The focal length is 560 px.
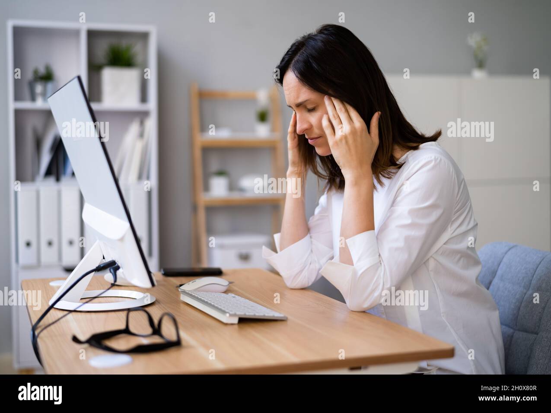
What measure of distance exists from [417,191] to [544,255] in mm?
389

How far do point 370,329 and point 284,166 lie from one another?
2464mm

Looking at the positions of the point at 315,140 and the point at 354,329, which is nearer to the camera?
the point at 354,329

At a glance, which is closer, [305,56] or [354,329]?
[354,329]

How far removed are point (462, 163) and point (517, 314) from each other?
2.22 meters

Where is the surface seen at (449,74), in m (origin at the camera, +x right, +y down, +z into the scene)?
(1.19, -0.90, 3.84)

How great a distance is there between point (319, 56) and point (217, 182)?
195 cm

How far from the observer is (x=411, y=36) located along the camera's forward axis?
3.75 meters

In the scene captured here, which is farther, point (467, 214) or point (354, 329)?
point (467, 214)

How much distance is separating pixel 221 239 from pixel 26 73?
1.39 m

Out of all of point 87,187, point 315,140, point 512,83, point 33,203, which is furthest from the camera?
point 512,83

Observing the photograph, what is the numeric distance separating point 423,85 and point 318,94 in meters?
2.18

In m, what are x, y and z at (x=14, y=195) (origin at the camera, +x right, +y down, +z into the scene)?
(-1.31, -0.06, 2.83)

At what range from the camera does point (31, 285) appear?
5.01 ft

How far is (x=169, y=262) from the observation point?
133 inches

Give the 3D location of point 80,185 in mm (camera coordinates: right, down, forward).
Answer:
(-475, -51, 1374)

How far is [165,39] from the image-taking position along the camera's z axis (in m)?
3.31

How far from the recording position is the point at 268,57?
347cm

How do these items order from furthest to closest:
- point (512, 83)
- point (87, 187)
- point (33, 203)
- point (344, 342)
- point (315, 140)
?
point (512, 83), point (33, 203), point (315, 140), point (87, 187), point (344, 342)

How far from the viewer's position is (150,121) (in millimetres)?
2995

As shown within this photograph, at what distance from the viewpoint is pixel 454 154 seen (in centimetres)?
344

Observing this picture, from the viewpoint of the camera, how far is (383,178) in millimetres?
1445

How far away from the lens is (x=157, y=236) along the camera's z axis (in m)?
2.97
